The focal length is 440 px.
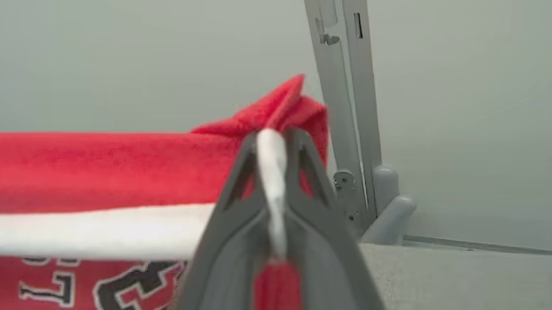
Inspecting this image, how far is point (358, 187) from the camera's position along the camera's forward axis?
0.731m

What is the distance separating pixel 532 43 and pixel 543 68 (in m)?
0.037

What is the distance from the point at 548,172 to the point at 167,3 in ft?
1.892

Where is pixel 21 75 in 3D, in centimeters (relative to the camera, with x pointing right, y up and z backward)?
(-45.4, 14.0, -75.3)

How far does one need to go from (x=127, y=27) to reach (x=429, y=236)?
23.38 inches

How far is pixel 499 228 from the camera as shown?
70.7cm

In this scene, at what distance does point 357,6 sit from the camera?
0.534m

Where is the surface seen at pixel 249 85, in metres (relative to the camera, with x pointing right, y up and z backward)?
(-0.039, 0.103, -0.645)

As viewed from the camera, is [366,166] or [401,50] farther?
[366,166]

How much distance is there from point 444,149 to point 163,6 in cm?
44.9

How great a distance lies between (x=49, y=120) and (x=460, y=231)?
29.73 inches

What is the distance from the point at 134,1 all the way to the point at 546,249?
0.730 metres

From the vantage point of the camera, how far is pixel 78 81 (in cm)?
72.8

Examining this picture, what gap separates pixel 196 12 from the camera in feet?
1.931

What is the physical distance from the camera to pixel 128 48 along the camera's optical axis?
656 mm

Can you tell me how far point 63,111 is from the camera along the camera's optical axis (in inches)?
30.82

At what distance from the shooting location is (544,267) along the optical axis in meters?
0.415

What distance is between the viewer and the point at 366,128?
65.2 cm

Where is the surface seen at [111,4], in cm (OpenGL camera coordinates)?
(-24.1, 21.9, -61.2)
